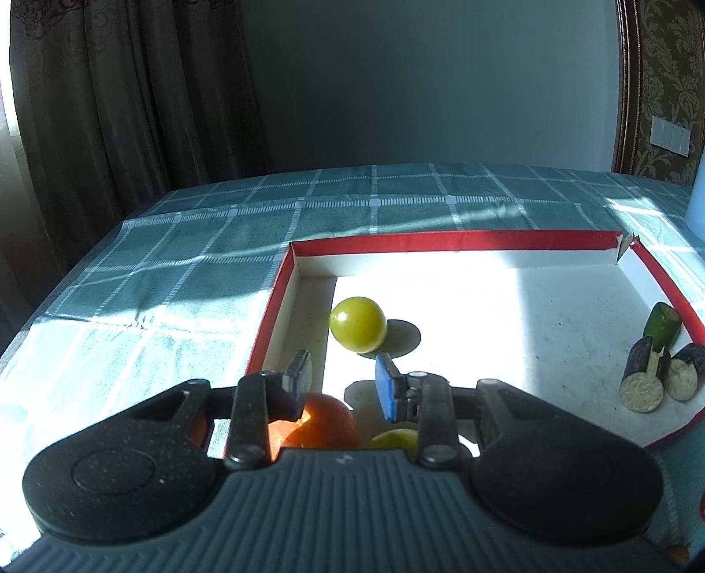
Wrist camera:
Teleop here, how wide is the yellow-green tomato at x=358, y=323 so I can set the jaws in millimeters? It measures about 32 millimetres.
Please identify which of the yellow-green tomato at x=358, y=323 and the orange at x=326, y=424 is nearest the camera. I'd say the orange.
